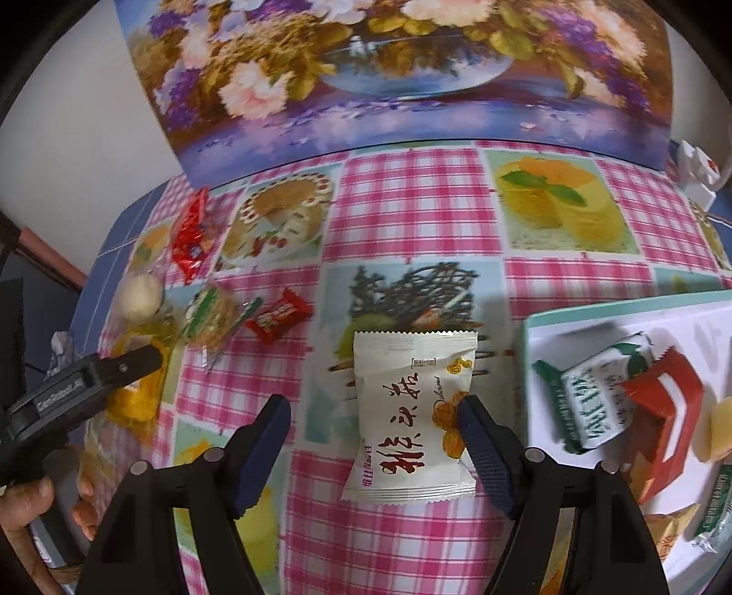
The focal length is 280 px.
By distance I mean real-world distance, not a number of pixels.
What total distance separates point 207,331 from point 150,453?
14.1cm

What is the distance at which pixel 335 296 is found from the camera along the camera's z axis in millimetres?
180

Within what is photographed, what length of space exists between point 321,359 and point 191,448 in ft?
0.426

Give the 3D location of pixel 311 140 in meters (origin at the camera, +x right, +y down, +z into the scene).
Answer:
(-0.059, -0.183, 0.236)

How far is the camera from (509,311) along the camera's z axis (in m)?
0.147

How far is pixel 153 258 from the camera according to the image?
0.928ft

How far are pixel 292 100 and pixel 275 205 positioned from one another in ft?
0.363

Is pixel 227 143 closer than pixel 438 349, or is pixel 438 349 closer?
pixel 438 349

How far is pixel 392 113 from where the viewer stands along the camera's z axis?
202 mm

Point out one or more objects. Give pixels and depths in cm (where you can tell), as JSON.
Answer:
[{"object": "pink checked cloth", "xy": [412, 192], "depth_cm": 19.8}, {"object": "flower painting", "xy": [389, 69]}, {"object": "white tray", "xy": [714, 316]}]

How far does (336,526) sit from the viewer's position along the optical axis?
0.126m

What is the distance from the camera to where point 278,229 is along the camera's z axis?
0.221 metres

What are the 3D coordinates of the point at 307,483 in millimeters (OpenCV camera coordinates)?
(-36, 92, 140)

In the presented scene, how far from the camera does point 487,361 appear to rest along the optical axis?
141 millimetres

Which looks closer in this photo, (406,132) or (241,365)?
(241,365)

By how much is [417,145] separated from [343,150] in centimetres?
7.4

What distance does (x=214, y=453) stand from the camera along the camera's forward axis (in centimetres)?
6.9

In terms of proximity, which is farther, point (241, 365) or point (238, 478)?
point (241, 365)
